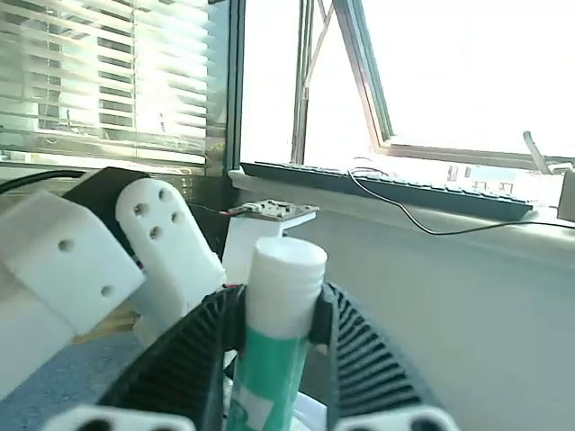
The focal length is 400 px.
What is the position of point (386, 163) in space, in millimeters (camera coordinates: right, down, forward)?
(266, -141, 1084)

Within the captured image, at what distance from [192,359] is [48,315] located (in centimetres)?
6.6

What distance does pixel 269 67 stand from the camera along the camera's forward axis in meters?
0.841

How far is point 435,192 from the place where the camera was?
47.4cm

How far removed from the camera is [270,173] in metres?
0.690

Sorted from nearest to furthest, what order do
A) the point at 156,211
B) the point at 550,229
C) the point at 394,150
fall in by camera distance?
the point at 156,211 → the point at 550,229 → the point at 394,150

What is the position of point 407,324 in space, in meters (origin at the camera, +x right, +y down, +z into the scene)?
(0.162, 0.147, 0.544)

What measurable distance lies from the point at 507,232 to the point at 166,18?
2.103 ft

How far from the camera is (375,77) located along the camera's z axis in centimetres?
102.3

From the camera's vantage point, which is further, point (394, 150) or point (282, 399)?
point (394, 150)

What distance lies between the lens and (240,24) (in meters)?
0.769

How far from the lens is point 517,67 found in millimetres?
783

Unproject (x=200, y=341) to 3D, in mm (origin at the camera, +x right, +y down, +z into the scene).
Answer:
(-21, 30, 98)

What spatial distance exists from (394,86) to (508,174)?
345 millimetres

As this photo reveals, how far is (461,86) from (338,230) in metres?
0.506

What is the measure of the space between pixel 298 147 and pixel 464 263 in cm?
53.2

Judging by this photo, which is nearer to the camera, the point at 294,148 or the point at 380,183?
the point at 380,183

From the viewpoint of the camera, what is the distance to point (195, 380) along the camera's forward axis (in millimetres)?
87

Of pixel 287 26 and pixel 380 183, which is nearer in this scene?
pixel 380 183

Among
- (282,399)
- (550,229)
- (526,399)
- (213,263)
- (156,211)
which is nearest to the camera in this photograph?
(282,399)

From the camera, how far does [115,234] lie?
0.156 metres

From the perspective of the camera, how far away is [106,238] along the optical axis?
0.458 ft

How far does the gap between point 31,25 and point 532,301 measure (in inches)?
29.01
